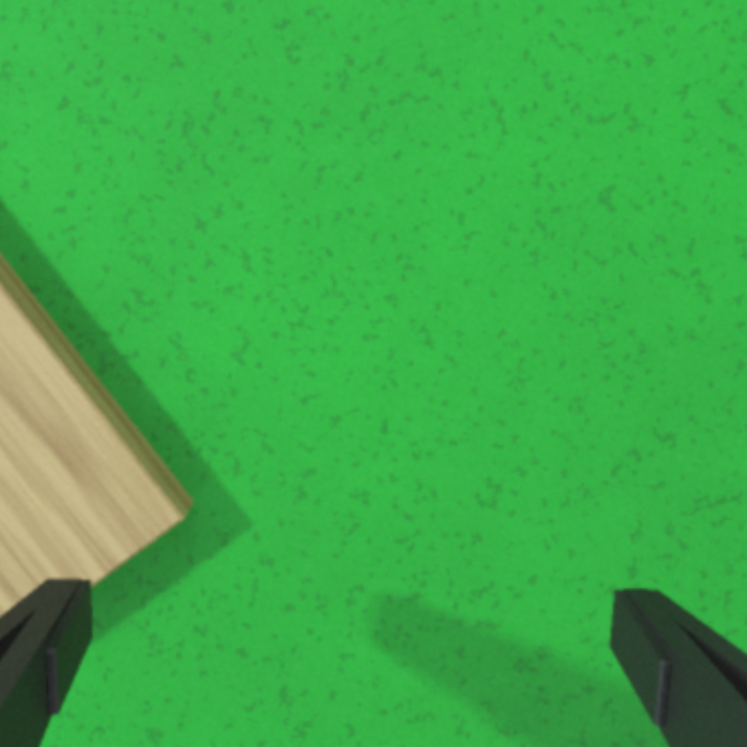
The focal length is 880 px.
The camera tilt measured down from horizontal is 80°.
